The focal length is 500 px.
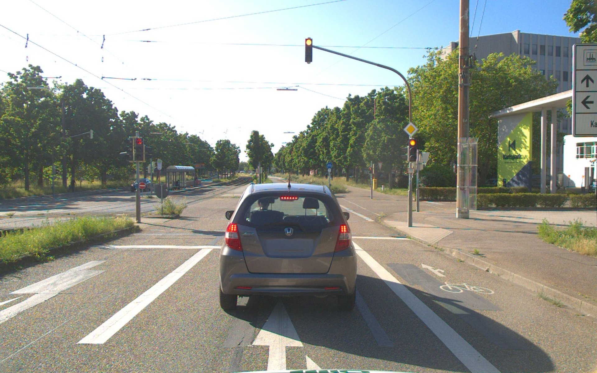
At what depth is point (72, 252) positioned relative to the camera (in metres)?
11.0

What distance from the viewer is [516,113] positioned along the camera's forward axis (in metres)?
50.3

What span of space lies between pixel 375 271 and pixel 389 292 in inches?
73.9

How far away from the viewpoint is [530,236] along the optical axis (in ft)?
48.5

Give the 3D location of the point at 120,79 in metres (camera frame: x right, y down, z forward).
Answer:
(-7.72, -4.18, 21.17)

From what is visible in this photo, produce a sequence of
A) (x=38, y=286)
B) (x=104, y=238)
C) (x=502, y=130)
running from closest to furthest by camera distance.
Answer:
1. (x=38, y=286)
2. (x=104, y=238)
3. (x=502, y=130)

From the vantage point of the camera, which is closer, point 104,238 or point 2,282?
point 2,282

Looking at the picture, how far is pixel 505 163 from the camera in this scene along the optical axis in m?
51.9

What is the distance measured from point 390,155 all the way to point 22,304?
165 feet

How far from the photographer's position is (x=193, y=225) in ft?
60.4

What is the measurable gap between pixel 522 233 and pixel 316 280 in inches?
459

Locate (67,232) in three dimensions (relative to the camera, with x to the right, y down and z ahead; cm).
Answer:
(-542, 107, 1151)

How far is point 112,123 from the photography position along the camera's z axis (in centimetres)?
7836

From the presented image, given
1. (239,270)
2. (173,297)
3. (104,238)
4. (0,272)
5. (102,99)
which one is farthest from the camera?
(102,99)

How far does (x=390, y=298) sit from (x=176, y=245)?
23.2 ft

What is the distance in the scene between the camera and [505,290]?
25.2 ft

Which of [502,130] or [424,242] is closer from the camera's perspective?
[424,242]

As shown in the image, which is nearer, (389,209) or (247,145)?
(389,209)

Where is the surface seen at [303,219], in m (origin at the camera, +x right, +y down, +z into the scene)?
(0.00, 0.49, 7.15)

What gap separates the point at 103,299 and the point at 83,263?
130 inches

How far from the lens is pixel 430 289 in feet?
24.8

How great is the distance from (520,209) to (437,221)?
12.0 metres

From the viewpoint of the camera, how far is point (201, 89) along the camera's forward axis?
3854cm
